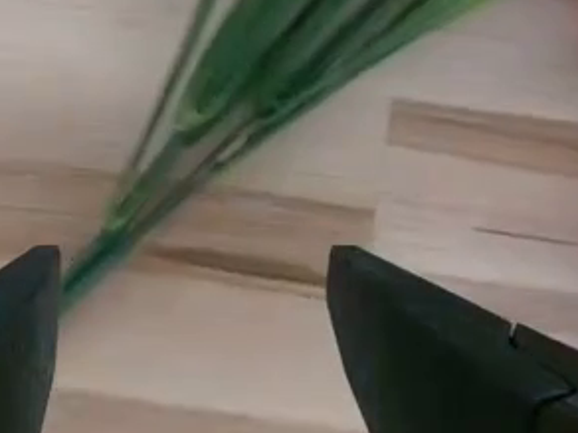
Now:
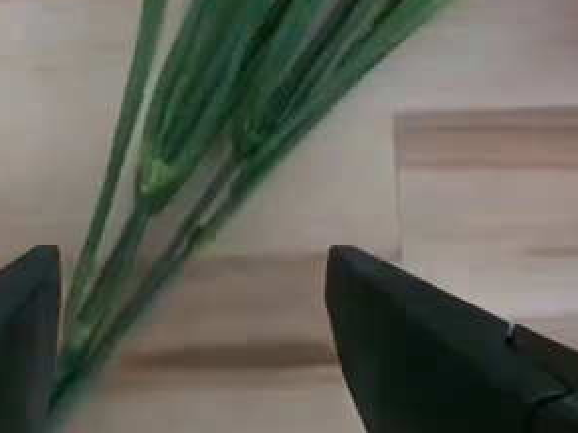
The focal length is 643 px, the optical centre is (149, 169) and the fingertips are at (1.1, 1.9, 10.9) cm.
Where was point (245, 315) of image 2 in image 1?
[244, 234]
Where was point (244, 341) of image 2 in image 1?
[241, 252]
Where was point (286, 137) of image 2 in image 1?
[298, 106]
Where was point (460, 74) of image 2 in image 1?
[455, 77]
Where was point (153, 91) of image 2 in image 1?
[201, 52]
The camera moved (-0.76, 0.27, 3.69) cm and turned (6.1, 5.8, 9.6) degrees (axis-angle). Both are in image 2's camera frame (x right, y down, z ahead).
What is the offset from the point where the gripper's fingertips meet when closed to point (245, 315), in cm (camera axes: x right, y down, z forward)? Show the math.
Match in image 1: (244, 234)
Lens distortion: small
Corrected for the turn = (244, 234) rotated by (-6.1, -5.8, -9.6) degrees = (195, 291)
Parallax in x = 195 − 245 = -50 px
Pixels from centre = 195 − 149 = 46 px
Depth = (focal length × move right − pixels from centre × move ahead) / parallax = (643 × (-0.76) − 46 × 3.69) / (-50) = (-488.68 − 169.74) / (-50) = -658.42 / (-50) = 13.2 cm
Right of the camera = (x − centre x) × depth / focal length = (245 − 149) × 13.2 / 643 = 2.0 cm
Down from the camera = (y − centre y) × depth / focal length = (315 − 169) × 13.2 / 643 = 3.0 cm
From the fingertips = (right, down, depth) − fingertips = (2.0, 3.0, 13.2) − (1.1, 1.9, 10.9) = (0.9, 1.1, 2.3) cm
Is that point where the fingertips would close? no
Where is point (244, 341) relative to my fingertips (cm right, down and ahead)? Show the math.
Match in image 1: (241, 252)
Lens distortion: small
Corrected for the turn = (241, 252) rotated by (-6.1, -5.8, -9.6) degrees = (195, 310)
Parallax in x = 195 − 244 = -49 px
Pixels from centre = 195 − 149 = 46 px
Depth = (focal length × move right − pixels from centre × move ahead) / parallax = (643 × (-0.76) − 46 × 3.69) / (-49) = (-488.68 − 169.74) / (-49) = -658.42 / (-49) = 13.4 cm
Right of the camera = (x − centre x) × depth / focal length = (244 − 149) × 13.4 / 643 = 2.0 cm
Down from the camera = (y − centre y) × depth / focal length = (341 − 169) × 13.4 / 643 = 3.6 cm
From the fingertips = (right, down, depth) − fingertips = (2.0, 3.6, 13.4) − (1.1, 1.9, 10.9) = (0.9, 1.7, 2.5) cm
Is that point where the fingertips would close? no
